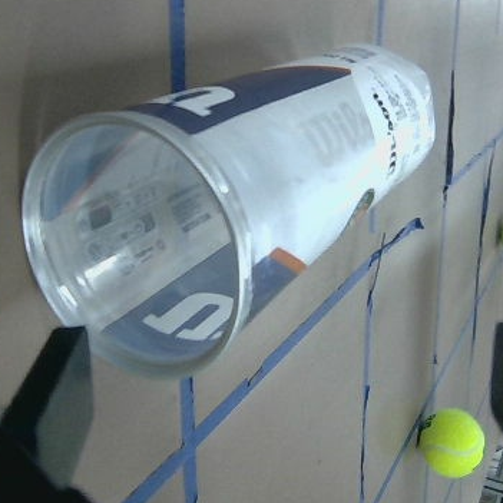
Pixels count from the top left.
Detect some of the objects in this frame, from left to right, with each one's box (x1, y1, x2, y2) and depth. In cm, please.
1. clear plastic tube container: [23, 44, 436, 377], 22.4 cm
2. yellow tennis ball: [417, 408, 486, 479], 68.1 cm

